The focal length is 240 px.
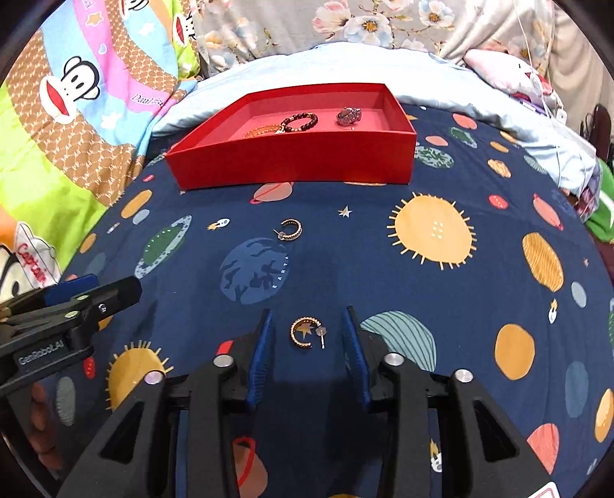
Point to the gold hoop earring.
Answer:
[305,332]

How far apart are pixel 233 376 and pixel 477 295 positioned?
5.59 inches

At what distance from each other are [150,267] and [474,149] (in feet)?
1.275

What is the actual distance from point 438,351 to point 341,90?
38.8 centimetres

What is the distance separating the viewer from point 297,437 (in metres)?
0.091

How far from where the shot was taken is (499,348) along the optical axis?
0.097m

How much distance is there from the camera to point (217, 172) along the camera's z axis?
21.4 cm

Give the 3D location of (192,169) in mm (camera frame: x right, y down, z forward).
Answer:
(-119, -91, 211)

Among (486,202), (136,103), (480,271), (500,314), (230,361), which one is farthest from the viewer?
(136,103)

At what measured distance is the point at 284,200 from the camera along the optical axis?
0.649 feet

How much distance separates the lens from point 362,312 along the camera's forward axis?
0.129 m

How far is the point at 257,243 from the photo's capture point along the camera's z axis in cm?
17.2

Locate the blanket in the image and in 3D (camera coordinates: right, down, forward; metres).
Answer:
[384,268], at (0.048, 0.007, 0.144)

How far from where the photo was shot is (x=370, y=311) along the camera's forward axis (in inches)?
5.05

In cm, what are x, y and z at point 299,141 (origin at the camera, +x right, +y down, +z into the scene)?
(-0.7, -9.4, 17.5)

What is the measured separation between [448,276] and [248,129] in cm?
34.8

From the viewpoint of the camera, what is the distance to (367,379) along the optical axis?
71 millimetres

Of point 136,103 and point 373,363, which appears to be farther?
point 136,103

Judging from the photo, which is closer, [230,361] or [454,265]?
[230,361]
